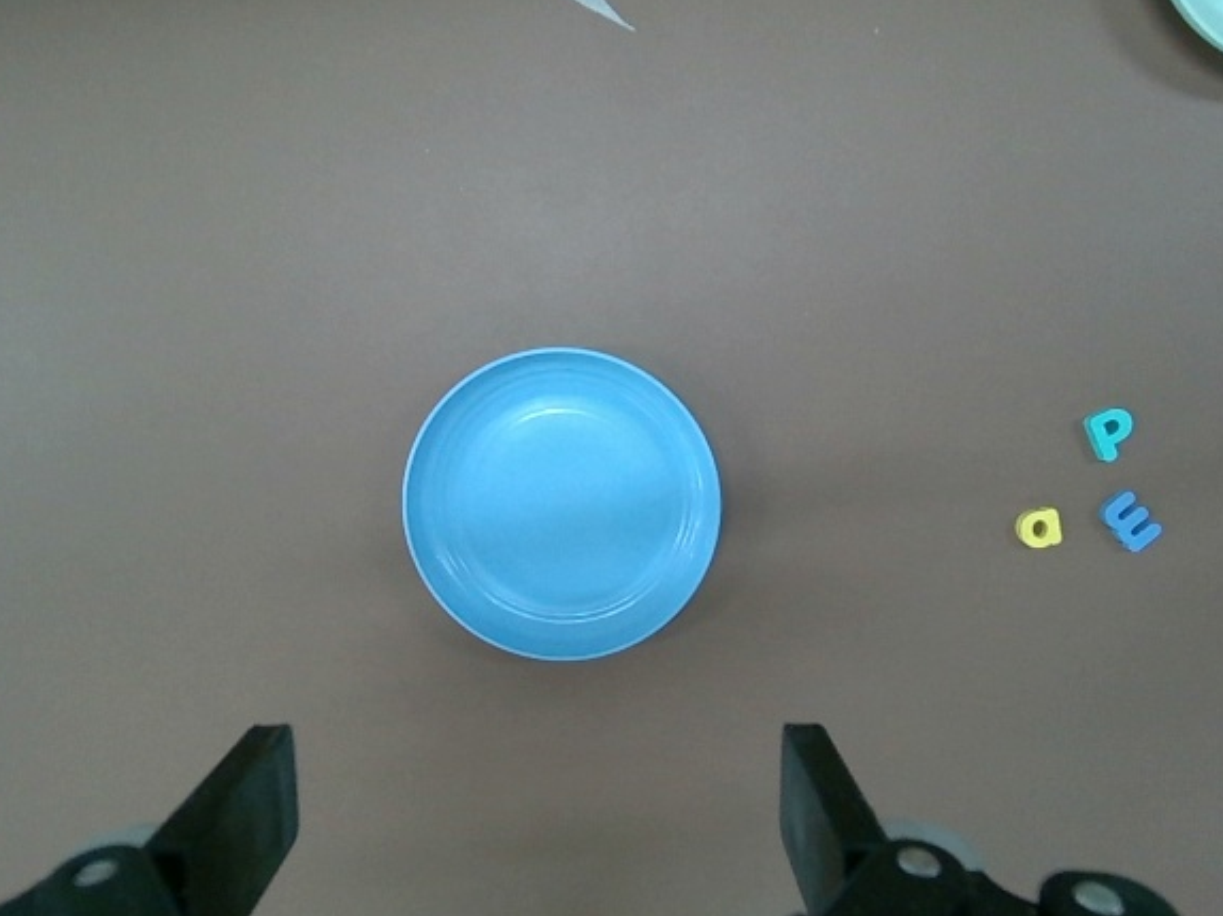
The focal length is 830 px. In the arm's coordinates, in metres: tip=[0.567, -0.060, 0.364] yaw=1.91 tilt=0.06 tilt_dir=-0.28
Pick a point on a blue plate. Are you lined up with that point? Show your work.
Blue plate: at (559, 497)
Going straight down, the gripper lands at: (595, 452)
Offset right in the image ≈ -0.024 m
Offset up in the image ≈ -0.029 m
Image right, in the arm's axes = (cos(yaw), sin(yaw)) = (cos(1.91), sin(1.91)) = (-0.333, 0.943)
Image up, in the arm's axes = (-sin(yaw), cos(yaw)) = (-0.943, -0.333)
Move = offset right * image right + offset up * image up = -0.024 * (-0.333, 0.943) + (-0.029) * (-0.943, -0.333) = (0.035, -0.013) m
Target = tip + move = (0.567, -0.060) + (0.035, -0.013) = (0.602, -0.073) m
Distance to move = sqrt(0.035^2 + (-0.013)^2) = 0.037 m
Lined up (within 0.02 m)? 0.037 >= 0.02, so no
